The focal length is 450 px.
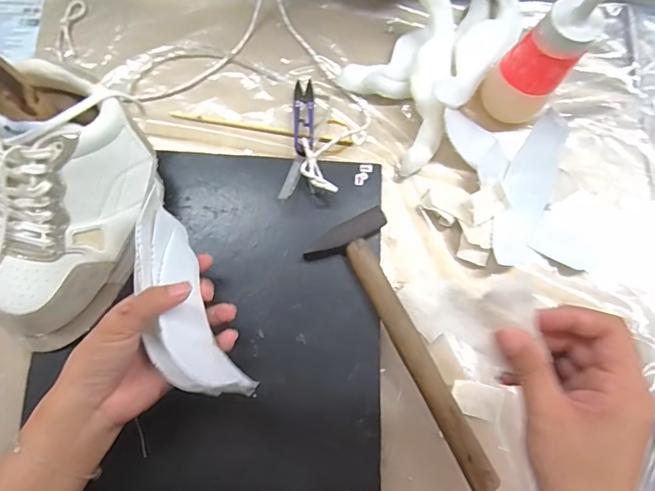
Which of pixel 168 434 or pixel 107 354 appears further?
pixel 168 434

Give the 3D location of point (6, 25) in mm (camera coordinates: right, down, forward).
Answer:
(-351, -240, 479)

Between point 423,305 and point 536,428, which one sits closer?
point 536,428

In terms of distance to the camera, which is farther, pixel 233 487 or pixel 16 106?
pixel 233 487

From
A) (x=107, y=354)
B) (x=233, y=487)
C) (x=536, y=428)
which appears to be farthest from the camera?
(x=233, y=487)

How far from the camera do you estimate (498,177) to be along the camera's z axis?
46.0 centimetres

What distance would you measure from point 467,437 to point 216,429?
20.8cm

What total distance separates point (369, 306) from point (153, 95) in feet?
1.012

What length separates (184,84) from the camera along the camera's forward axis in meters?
0.476

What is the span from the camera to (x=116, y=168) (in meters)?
0.354

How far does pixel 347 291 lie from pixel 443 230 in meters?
0.125

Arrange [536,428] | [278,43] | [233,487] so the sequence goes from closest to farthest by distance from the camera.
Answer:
[536,428] → [233,487] → [278,43]

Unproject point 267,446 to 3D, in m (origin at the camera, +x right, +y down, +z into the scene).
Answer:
(-0.051, 0.170, 0.383)

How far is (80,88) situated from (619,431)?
40.9cm

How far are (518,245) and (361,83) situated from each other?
22.9 centimetres

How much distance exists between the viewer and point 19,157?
0.327 metres

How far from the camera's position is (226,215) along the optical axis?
42.6cm

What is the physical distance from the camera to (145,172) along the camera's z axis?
1.215ft

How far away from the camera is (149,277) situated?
0.330 metres

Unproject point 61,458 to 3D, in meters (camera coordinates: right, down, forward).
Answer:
(-0.179, 0.143, 0.296)

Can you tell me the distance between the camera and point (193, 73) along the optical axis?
0.482 meters

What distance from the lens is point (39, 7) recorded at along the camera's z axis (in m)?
0.488

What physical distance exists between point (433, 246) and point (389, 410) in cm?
16.2
